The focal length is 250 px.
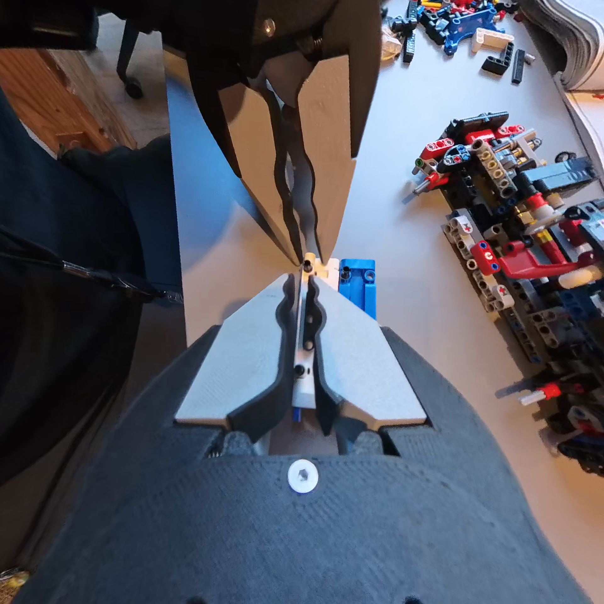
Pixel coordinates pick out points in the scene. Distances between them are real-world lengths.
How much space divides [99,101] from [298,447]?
1.148 metres

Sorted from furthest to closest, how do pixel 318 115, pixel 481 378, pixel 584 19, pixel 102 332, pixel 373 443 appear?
1. pixel 584 19
2. pixel 102 332
3. pixel 481 378
4. pixel 318 115
5. pixel 373 443

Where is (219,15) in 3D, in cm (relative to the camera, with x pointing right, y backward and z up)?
(-3.6, -11.1, 12.6)

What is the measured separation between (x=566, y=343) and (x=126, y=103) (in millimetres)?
1565

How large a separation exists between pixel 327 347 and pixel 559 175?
18.5 centimetres

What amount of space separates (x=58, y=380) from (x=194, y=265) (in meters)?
0.127

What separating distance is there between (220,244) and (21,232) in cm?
11.7

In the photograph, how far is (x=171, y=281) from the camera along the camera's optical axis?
26.6 centimetres

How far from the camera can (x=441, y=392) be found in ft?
0.233

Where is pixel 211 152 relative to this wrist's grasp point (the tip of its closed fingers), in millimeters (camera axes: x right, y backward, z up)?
(-72, -51, 106)

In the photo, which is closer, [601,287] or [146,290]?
[601,287]

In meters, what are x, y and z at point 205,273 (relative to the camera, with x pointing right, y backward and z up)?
(-0.066, -0.174, 0.020)

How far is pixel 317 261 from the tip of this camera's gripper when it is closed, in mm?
26

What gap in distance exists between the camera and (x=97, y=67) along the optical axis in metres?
1.130

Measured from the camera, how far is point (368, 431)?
62 mm

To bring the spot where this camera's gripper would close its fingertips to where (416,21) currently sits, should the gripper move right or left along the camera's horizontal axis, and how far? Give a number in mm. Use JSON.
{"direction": "right", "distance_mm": 113}

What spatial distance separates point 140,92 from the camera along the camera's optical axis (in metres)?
1.074

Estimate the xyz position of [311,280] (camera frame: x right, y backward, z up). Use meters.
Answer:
(0.005, -0.128, 0.011)

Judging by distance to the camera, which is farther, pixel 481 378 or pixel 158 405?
pixel 481 378

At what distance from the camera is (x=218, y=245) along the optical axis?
18.1 centimetres

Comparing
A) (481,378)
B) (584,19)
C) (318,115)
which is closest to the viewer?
(318,115)

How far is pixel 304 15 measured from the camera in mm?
105

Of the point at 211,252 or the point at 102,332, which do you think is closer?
the point at 211,252

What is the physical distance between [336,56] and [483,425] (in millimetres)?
151

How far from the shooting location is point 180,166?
19.7 centimetres

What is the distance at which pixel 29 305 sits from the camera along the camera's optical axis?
0.523 feet

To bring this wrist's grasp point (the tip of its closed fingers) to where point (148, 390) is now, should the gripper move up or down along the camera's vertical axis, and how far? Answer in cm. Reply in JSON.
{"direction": "down", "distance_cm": 3.9}
